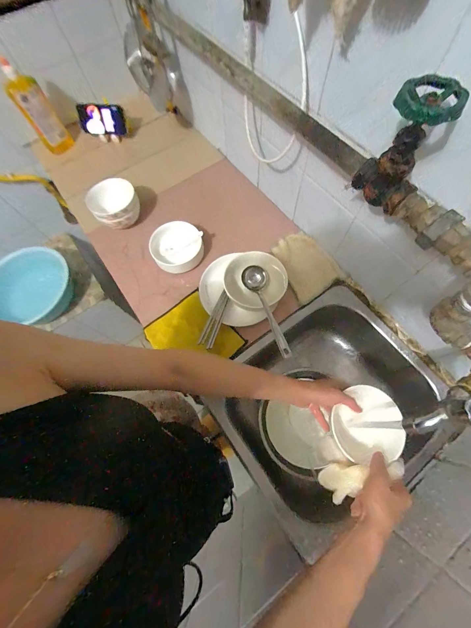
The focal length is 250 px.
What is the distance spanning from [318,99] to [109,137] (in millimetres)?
665

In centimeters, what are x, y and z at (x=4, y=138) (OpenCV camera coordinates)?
(-66.5, -50.4, 73.1)

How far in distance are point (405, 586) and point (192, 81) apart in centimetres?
106.2

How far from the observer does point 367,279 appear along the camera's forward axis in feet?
1.842

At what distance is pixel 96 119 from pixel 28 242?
577 millimetres

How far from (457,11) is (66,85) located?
930 mm

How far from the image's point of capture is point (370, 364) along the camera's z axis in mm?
664

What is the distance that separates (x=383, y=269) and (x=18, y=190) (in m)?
1.137

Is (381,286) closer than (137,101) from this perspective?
Yes

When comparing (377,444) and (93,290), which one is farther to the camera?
(93,290)

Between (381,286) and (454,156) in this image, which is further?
(381,286)

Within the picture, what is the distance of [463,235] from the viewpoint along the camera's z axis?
0.281 metres

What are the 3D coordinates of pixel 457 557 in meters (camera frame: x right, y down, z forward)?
(0.257, 0.281, 0.294)

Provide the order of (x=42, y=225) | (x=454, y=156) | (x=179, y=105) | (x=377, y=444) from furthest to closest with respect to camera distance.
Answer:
(x=42, y=225)
(x=179, y=105)
(x=377, y=444)
(x=454, y=156)

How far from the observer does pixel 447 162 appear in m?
0.312

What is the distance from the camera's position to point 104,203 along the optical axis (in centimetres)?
59.9

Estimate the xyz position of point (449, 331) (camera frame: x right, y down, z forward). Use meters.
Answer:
(0.287, 0.023, 0.341)

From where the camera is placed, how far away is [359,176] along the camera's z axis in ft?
1.082

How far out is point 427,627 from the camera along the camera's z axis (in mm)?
258

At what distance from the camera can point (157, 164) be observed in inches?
31.01

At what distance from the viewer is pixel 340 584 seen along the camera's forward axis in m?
0.280

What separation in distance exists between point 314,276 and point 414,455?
1.322ft

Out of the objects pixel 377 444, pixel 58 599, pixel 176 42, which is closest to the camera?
pixel 58 599
